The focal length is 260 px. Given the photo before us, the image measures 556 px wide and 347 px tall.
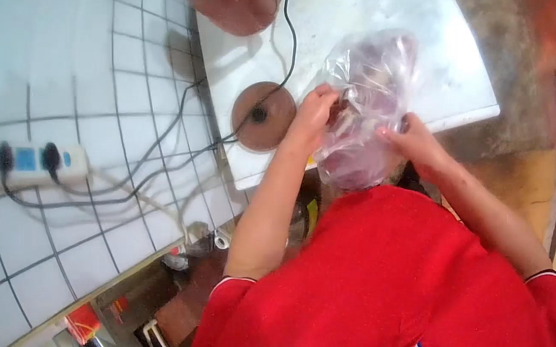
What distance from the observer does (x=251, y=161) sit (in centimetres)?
61.4

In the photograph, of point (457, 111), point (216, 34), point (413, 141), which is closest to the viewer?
point (413, 141)

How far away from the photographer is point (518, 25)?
3.021 feet

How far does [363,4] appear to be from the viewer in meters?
0.487

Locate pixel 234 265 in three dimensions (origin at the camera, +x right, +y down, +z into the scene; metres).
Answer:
(-0.074, 0.146, 0.402)

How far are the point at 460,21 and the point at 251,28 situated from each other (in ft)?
1.645

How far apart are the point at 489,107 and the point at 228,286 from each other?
0.615m

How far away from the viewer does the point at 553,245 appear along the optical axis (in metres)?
1.164

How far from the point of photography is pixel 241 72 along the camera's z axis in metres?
0.604

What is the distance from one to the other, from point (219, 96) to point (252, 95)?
0.352 ft

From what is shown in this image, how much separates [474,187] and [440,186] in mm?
58

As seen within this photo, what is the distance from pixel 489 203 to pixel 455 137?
1.173m

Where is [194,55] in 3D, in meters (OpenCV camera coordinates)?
(-0.268, -0.354, 0.715)

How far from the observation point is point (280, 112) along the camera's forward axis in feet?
1.830

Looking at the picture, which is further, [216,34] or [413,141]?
[216,34]

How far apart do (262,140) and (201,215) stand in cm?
22.5

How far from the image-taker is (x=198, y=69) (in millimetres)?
726

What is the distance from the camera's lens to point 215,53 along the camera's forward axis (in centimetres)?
61.5

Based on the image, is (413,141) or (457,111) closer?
(413,141)

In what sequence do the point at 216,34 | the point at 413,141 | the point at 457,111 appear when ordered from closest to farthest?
1. the point at 413,141
2. the point at 457,111
3. the point at 216,34

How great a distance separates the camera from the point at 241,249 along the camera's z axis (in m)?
0.401

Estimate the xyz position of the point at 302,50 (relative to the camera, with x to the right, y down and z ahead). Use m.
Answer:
(0.045, -0.276, 0.542)
